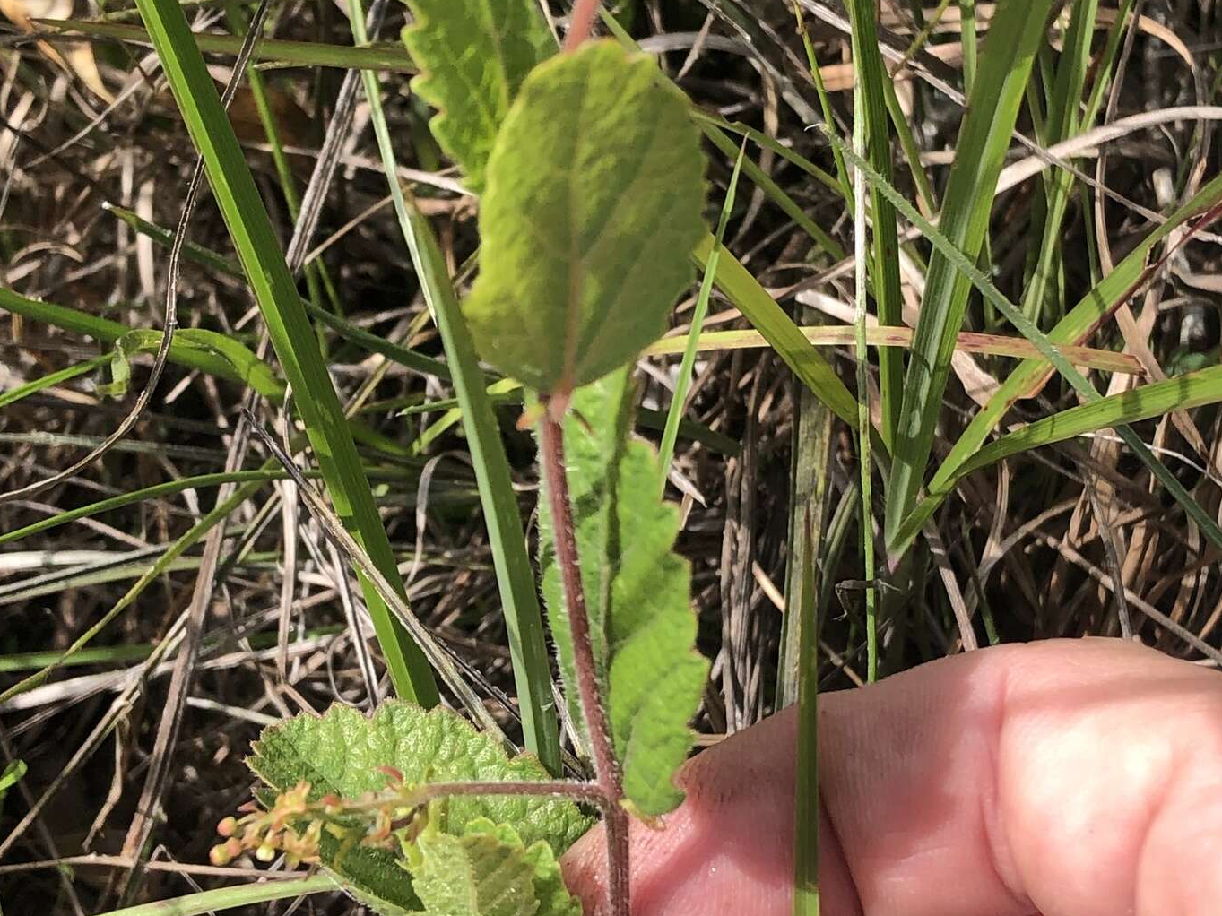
1. How long does the small flower cluster measure from end to end?
0.025 m
2. What's the depth to the narrow green leaflet at column 628, row 594?
0.243 m
3. Is the small flower cluster's width under 0.02 m? Yes or no?
yes
4. How wide does the hand have to open to take the narrow green leaflet at column 628, row 594?
0.016 m
